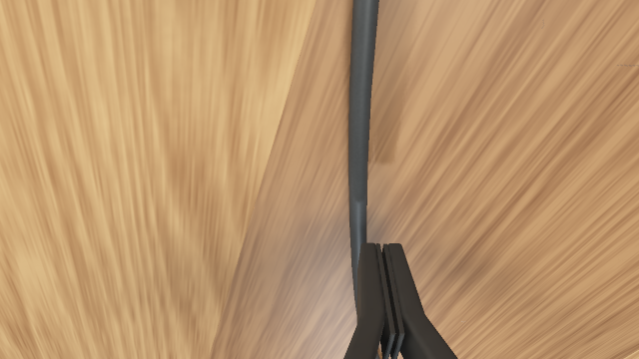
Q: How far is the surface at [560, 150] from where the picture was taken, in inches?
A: Its depth is about 4.5 in.
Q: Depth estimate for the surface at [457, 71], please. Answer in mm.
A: 98 mm.
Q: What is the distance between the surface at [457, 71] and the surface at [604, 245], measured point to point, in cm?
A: 10.3 cm or so.
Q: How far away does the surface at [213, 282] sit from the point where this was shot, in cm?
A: It's roughly 15.3 cm from the lens.
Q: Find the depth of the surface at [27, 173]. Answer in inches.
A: 4.6 in from the camera.
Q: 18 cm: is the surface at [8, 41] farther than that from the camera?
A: No.
